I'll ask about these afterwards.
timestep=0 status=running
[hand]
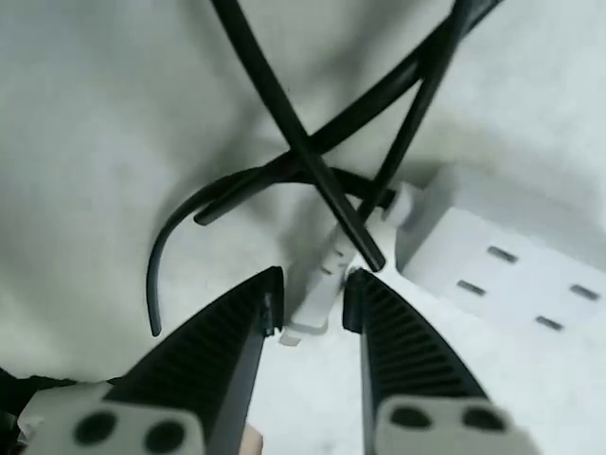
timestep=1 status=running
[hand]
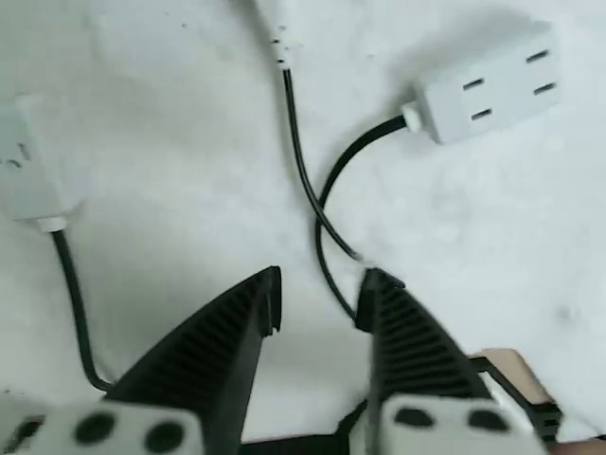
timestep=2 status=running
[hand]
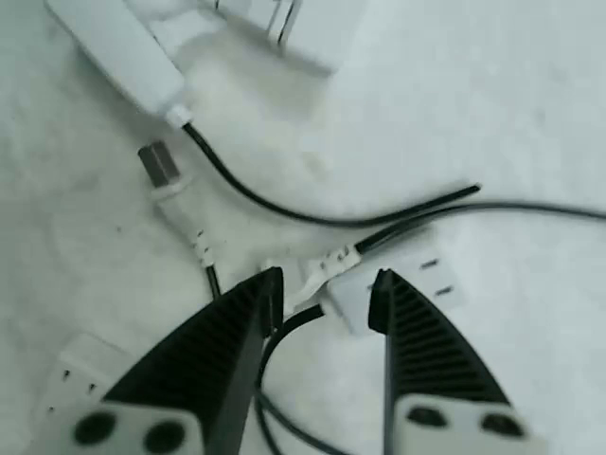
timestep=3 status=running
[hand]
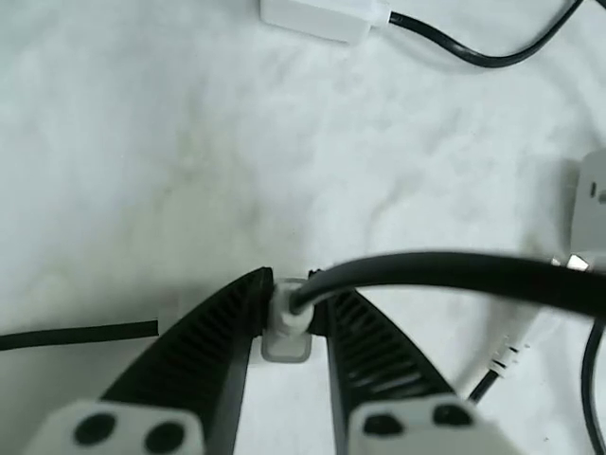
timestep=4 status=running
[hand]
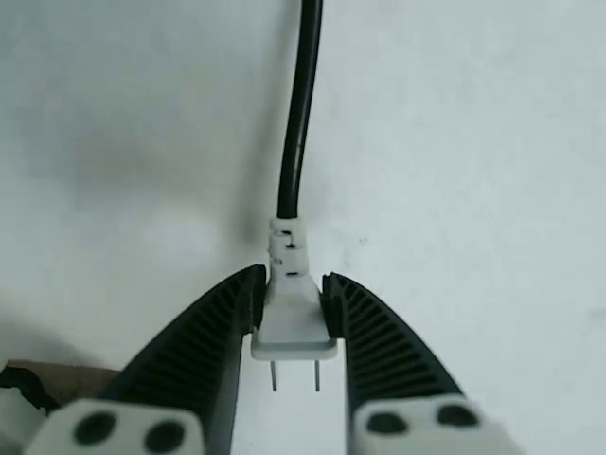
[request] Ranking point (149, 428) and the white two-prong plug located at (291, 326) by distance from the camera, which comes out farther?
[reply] The white two-prong plug located at (291, 326).
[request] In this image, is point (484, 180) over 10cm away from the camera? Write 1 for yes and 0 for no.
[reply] 1
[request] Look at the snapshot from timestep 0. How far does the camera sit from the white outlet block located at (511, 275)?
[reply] 10cm.
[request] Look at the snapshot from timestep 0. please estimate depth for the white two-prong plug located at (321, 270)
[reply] 13cm.
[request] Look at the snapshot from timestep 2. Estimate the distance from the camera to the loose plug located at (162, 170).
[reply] 16cm.
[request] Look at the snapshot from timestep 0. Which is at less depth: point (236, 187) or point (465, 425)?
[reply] Point (465, 425).
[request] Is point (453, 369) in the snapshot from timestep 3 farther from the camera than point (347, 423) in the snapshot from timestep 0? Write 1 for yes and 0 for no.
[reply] 0
